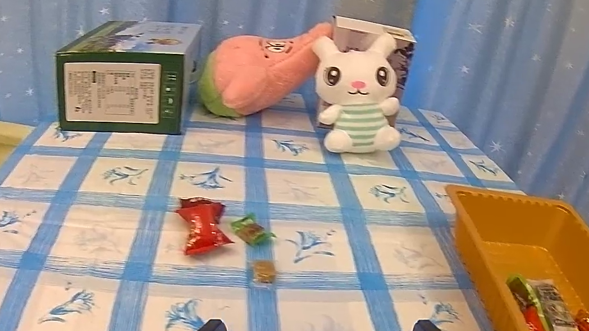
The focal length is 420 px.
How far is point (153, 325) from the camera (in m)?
0.338
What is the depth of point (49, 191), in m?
0.442
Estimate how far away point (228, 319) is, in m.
0.363
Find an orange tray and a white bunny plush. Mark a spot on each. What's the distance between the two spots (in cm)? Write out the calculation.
Orange tray: at (505, 234), depth ≈ 53.4 cm
White bunny plush: at (355, 82), depth ≈ 60.0 cm
Offset across the image ≈ 30.1 cm
Depth offset = 60.0 - 53.4 = 6.6 cm
Distance = √(offset across the image² + depth offset²) = √(30.1² + 6.6²) = 30.8 cm
